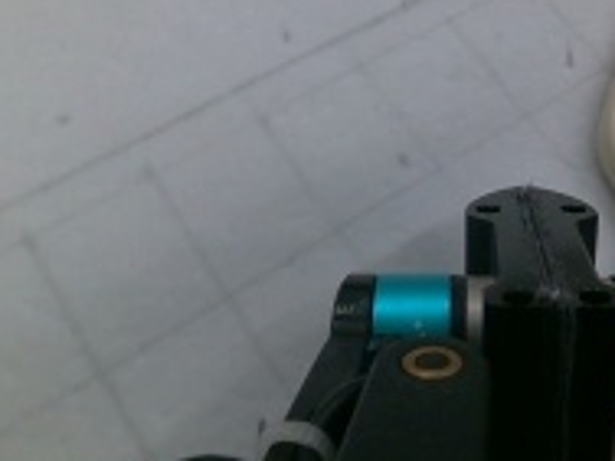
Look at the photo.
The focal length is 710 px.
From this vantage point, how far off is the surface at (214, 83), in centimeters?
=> Roughly 12.7 cm.
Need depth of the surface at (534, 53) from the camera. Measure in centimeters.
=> Roughly 12.7 cm.
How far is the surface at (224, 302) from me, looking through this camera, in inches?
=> Roughly 4.4 in.
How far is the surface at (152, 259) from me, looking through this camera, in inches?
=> Roughly 4.6 in.
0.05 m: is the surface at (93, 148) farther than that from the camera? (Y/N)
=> Y.
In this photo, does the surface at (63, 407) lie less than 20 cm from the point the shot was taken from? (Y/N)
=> Y.
